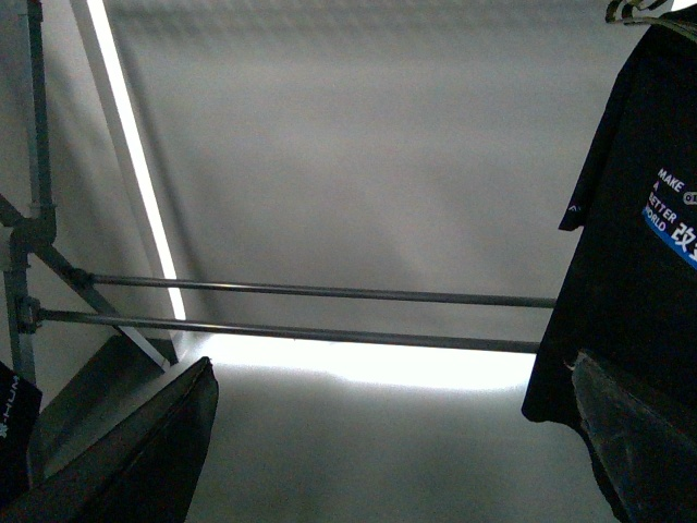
How far is point [28, 306] beyond point [596, 204] as seen from the camera? Answer in a sentence.
=> I'd say 35.6 centimeters.
Looking at this photo, what's the depth of the black shirt seen at [632, 218]? Tell me briefly.
=> Approximately 66.7 centimeters.
Which sits in front relative to the camera, point [603, 250] or point [32, 72]? Tell me briefly.
=> Should be point [603, 250].
how far the black shirt seen at [632, 218] from point [621, 168]
Tell me briefly.
=> Just about 8.1 centimeters.
I want to know how far point [639, 246] is from the camera. Answer in a sentence.
=> I'd estimate 66.4 centimeters.
